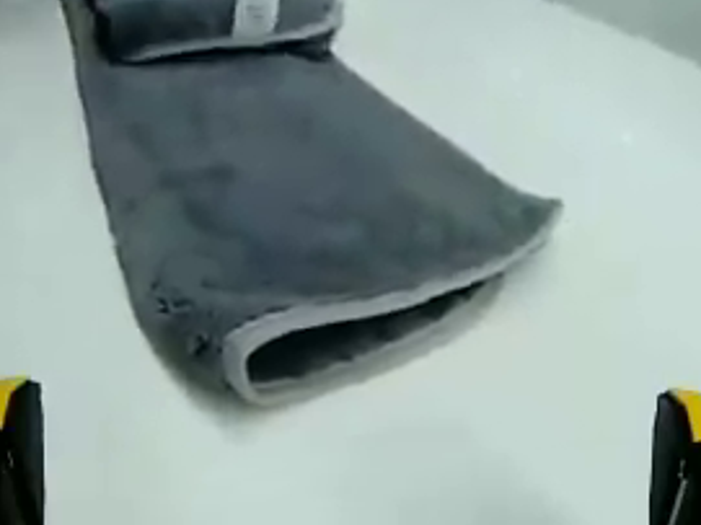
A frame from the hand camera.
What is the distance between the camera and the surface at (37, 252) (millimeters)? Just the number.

179

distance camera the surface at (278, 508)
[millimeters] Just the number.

131

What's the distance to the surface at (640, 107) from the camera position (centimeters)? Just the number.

47.7

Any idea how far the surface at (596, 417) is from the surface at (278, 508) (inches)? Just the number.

4.3

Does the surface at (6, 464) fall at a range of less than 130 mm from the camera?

yep

